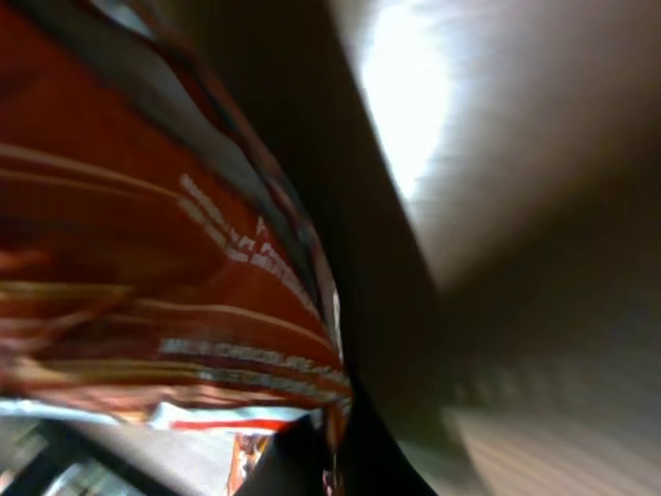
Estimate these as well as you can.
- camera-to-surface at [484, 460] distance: 95 millimeters
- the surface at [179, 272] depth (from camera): 66 millimeters
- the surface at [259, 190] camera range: 68 millimeters
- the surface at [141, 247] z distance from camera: 63 millimeters
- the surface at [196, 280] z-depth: 67 millimeters
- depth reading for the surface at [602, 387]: 66 millimeters
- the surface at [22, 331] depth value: 60 millimeters
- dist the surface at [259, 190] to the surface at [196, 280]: 17 millimeters
